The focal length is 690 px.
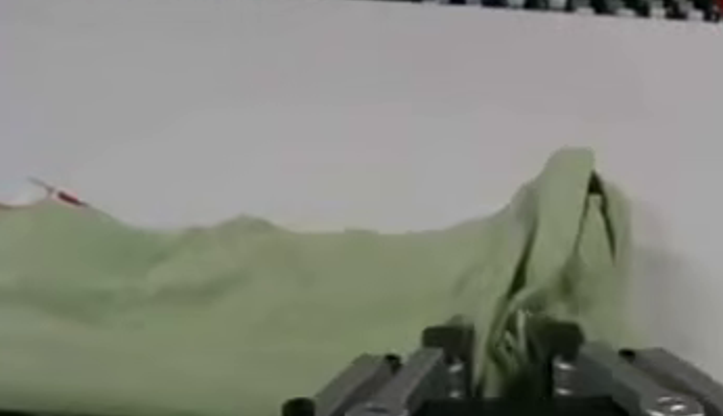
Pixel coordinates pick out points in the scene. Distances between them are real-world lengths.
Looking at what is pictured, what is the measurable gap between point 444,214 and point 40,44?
0.34 metres

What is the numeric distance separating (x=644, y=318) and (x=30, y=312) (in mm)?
235

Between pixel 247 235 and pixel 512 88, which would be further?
pixel 512 88

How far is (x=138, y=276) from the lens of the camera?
29.9 centimetres

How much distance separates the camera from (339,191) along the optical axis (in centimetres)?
36.3

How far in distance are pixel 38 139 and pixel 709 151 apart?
38.4cm

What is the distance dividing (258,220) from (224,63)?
0.717 feet

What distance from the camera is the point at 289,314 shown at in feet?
0.93

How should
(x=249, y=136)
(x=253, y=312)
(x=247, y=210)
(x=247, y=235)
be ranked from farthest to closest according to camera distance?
(x=249, y=136) > (x=247, y=210) > (x=247, y=235) > (x=253, y=312)

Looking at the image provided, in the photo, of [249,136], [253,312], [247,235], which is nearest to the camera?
[253,312]

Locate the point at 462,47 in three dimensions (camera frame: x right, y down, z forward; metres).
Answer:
(0.079, -0.124, 0.528)

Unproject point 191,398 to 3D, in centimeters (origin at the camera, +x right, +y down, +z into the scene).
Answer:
(-5.9, 6.7, 26.1)

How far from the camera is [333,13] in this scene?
585mm

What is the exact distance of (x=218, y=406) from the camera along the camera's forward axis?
0.855 ft

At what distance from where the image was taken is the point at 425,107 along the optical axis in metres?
0.44

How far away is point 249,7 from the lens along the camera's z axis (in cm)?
59.9

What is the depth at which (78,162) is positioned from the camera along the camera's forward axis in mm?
393

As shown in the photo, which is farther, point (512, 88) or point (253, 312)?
point (512, 88)

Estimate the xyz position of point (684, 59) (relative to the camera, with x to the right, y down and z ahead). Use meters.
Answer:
(0.252, -0.117, 0.507)

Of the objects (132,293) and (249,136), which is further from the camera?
(249,136)

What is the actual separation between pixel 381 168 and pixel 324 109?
79 mm

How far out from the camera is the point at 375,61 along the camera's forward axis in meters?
0.51

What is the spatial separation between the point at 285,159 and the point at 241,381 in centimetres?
15.6
